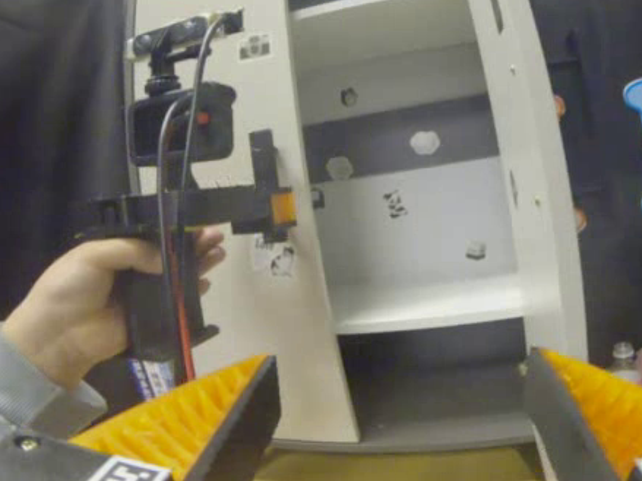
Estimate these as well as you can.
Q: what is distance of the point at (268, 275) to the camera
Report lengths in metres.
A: about 0.548 metres
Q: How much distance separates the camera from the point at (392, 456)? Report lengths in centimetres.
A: about 70.4 centimetres
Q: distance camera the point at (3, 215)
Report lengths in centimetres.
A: about 75.8 centimetres
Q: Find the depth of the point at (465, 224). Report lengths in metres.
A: about 0.752 metres
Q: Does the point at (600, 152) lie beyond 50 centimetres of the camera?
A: yes
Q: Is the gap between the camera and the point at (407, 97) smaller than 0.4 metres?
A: no
